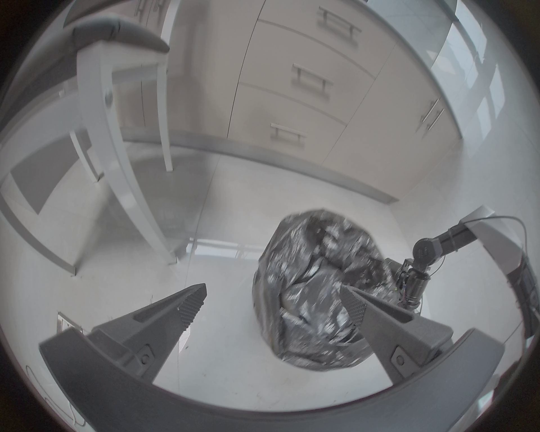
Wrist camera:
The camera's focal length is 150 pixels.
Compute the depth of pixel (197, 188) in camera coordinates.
around 501 mm

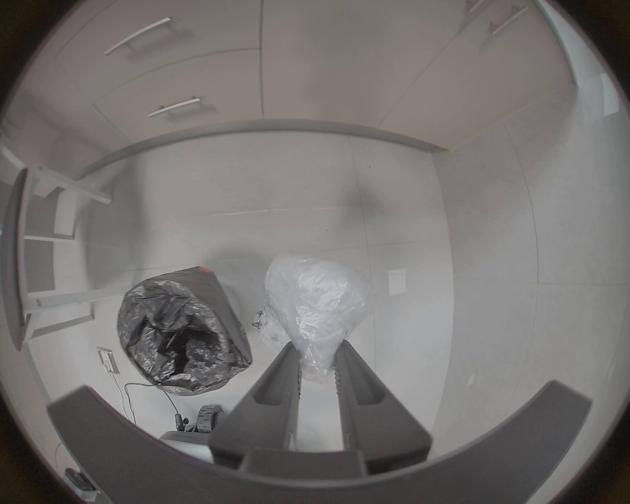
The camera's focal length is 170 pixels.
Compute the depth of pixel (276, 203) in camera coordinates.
around 525 mm

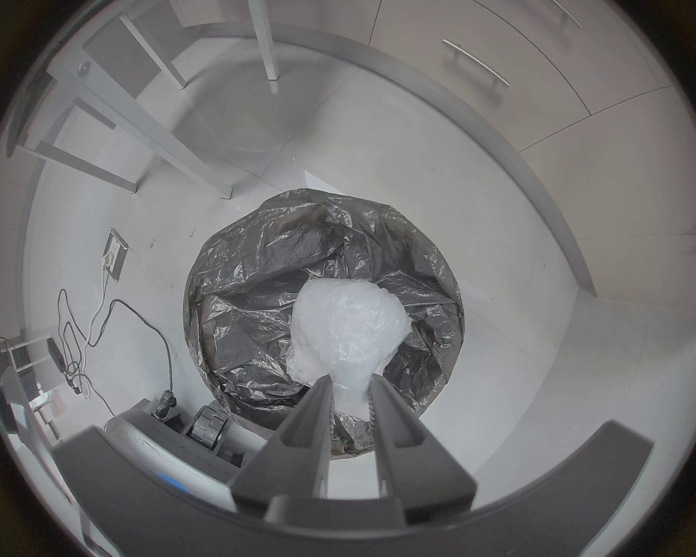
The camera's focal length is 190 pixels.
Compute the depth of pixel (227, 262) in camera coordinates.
around 121 mm

